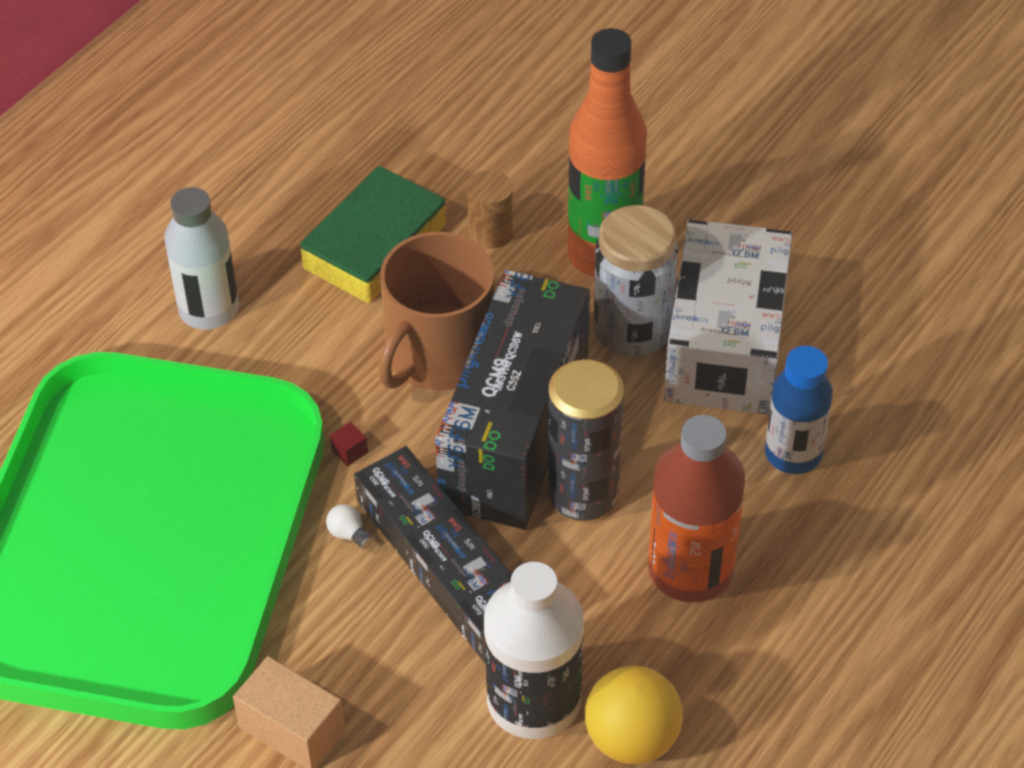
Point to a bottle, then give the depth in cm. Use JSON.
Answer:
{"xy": [200, 261], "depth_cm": 173.7}

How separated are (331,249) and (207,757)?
449 millimetres

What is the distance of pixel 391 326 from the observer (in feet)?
5.67

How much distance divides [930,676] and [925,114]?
56.5 centimetres

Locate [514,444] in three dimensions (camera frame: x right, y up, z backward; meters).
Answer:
(0.002, -0.043, -1.614)

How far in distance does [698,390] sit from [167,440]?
410 mm

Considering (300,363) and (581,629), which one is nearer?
(581,629)

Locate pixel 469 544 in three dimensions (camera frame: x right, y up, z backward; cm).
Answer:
(-3.1, -11.6, -162.4)

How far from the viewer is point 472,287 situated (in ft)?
5.83

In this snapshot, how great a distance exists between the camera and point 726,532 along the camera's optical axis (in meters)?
1.58

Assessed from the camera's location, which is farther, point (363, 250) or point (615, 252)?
point (363, 250)

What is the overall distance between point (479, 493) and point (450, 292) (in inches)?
8.19

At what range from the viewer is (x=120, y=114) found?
1952mm

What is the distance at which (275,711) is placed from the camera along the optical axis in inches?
60.28

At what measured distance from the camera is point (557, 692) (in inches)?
60.02

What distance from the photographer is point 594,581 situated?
5.404ft

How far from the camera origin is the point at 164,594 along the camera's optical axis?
1640 millimetres

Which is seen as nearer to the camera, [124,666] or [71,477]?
[124,666]
